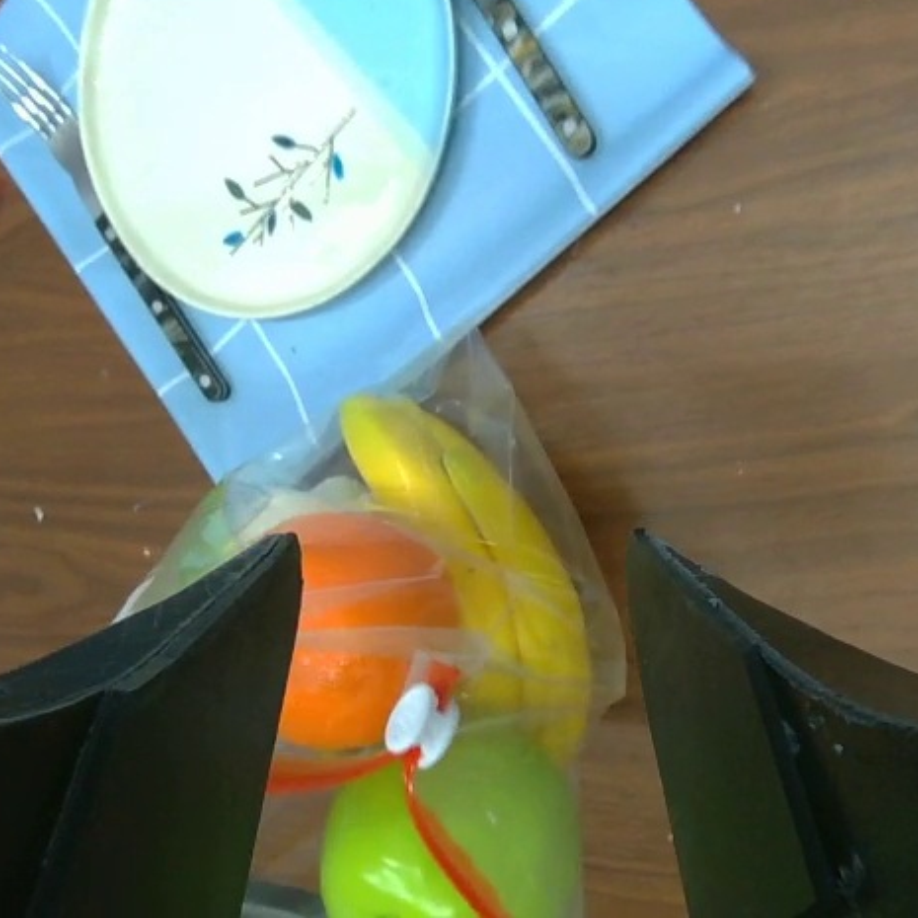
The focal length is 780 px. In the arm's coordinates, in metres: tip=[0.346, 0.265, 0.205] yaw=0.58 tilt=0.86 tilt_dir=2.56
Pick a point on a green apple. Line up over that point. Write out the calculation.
Green apple: pixel (370, 877)
Going straight down, the gripper lands at: (656, 458)
Offset right in the picture ≈ -0.049 m
Offset up in the picture ≈ -0.107 m
Picture right, in the arm's axes = (cos(yaw), sin(yaw)) = (cos(0.58), sin(0.58)) = (0.836, 0.548)
Picture up, in the arm's axes = (-sin(yaw), cos(yaw)) = (-0.548, 0.836)
Move = offset right × picture right + offset up × picture up = -0.049 × (0.836, 0.548) + (-0.107) × (-0.548, 0.836) = (0.018, -0.116) m
Goal = tip + move = (0.346, 0.265) + (0.018, -0.116) = (0.364, 0.149) m
Length of the move = √(0.018² + (-0.116)²) = 0.117 m
Already lined up (within 0.02 m)? 0.117 ≥ 0.02, so no
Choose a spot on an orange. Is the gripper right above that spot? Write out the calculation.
Orange: pixel (358, 656)
Going straight down, the gripper lands at: (656, 458)
Offset right in the picture ≈ -0.053 m
Offset up in the picture ≈ -0.044 m
Picture right, in the arm's axes = (cos(yaw), sin(yaw)) = (cos(0.58), sin(0.58)) = (0.836, 0.548)
Picture up, in the arm's axes = (-sin(yaw), cos(yaw)) = (-0.548, 0.836)
Move = offset right × picture right + offset up × picture up = -0.053 × (0.836, 0.548) + (-0.044) × (-0.548, 0.836) = (-0.020, -0.066) m
Goal = tip + move = (0.346, 0.265) + (-0.020, -0.066) = (0.326, 0.199) m
Length of the move = √((-0.020)² + (-0.066)²) = 0.069 m
Lined up (within 0.02 m)? 0.069 ≥ 0.02, so no
